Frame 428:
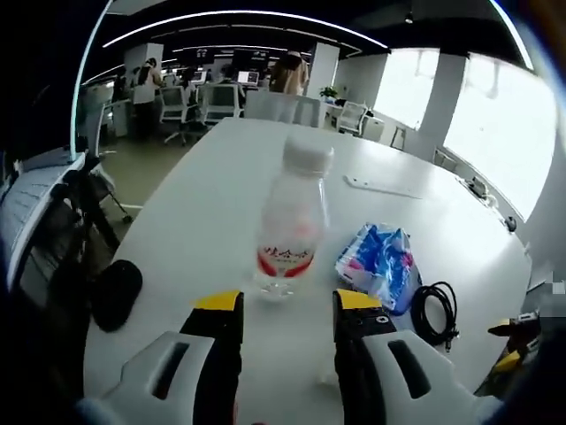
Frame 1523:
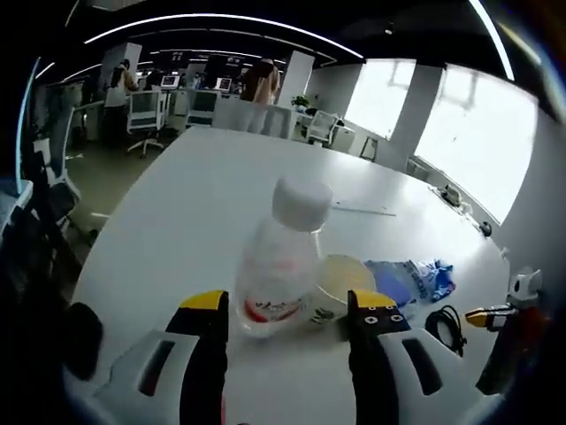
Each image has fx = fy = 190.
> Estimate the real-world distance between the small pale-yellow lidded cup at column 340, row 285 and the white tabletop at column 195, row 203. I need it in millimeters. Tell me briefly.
It's about 285 mm.
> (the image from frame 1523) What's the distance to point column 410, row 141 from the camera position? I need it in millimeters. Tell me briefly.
Maybe 2395 mm.
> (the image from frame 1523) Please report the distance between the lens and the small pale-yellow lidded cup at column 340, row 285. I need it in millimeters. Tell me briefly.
Somewhere near 171 mm.
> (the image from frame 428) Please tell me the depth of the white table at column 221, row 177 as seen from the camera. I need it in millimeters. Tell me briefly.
I'd say 379 mm.
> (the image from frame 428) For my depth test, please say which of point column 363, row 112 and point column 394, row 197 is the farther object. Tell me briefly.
Point column 363, row 112 lies farther out.
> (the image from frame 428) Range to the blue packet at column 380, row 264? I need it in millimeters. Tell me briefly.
Close to 208 mm.
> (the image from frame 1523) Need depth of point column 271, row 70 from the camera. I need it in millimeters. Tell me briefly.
Roughly 1974 mm from the viewpoint.
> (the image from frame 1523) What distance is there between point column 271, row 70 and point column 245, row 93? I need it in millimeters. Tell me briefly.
Close to 476 mm.
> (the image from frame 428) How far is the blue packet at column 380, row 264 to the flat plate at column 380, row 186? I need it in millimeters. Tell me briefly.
I get 356 mm.
